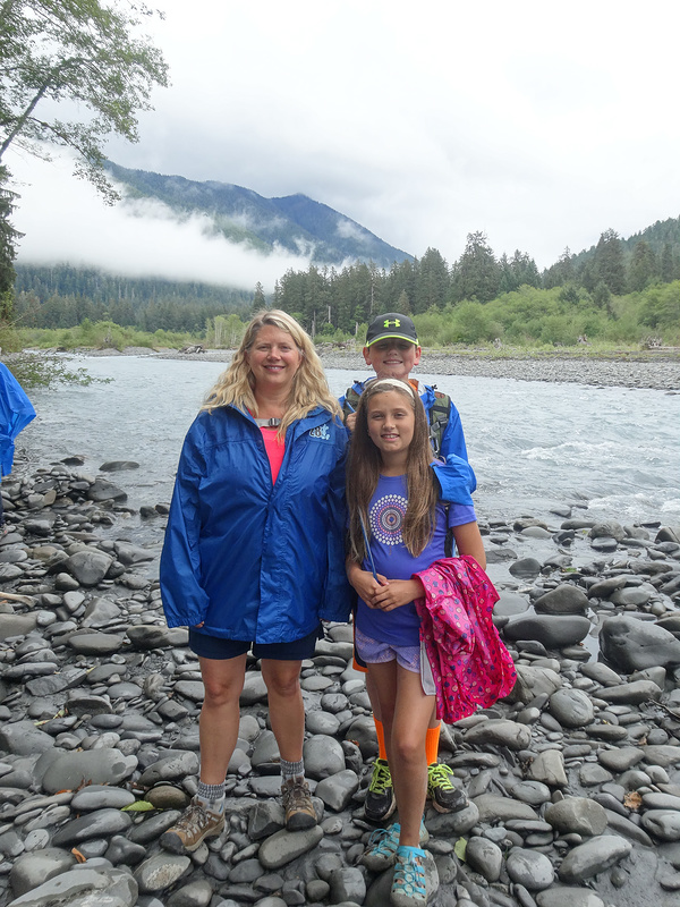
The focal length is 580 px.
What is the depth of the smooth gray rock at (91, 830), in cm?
282.2
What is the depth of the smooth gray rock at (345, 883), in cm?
255.3
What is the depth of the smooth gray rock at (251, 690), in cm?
427.0
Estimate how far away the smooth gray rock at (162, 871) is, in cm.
257.8
